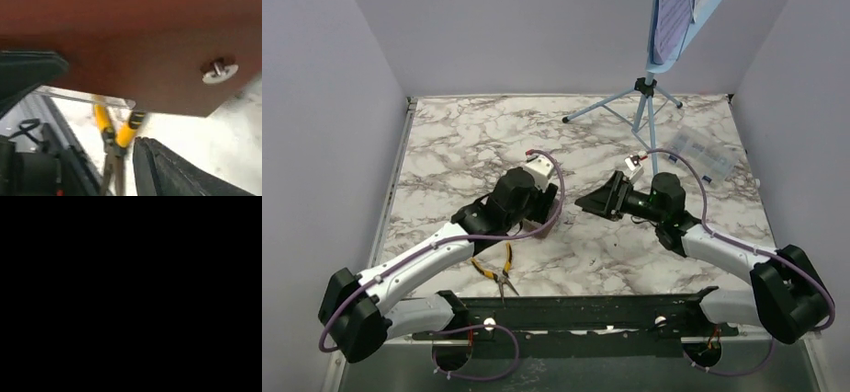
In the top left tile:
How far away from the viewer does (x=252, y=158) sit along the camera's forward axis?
295mm

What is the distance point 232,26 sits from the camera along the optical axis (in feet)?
0.714

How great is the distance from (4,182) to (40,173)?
57 mm

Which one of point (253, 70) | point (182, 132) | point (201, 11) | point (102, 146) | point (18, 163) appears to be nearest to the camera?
point (201, 11)

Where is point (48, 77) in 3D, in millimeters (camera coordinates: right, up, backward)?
(-43, 11, -203)

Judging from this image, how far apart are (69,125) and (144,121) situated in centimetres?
19.2

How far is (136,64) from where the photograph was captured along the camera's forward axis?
0.223 meters

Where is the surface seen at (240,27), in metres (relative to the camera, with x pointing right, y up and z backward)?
(0.056, 0.037, -0.220)

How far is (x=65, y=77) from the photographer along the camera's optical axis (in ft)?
0.715

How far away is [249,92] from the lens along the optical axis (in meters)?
0.303

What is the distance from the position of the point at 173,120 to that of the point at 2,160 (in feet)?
0.777

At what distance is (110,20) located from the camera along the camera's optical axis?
0.195 m

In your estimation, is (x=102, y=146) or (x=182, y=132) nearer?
(x=182, y=132)

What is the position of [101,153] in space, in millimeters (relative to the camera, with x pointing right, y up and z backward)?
(-35, -66, -471)

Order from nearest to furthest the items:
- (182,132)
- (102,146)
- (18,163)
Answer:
(182,132)
(102,146)
(18,163)

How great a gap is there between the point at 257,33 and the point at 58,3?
0.109m

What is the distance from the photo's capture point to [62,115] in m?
0.586

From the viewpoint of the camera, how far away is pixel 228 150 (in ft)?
1.030

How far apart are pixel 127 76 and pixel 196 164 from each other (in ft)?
0.453

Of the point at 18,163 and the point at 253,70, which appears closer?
the point at 253,70

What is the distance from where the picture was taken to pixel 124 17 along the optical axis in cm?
19.7

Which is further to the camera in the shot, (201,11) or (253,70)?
(253,70)
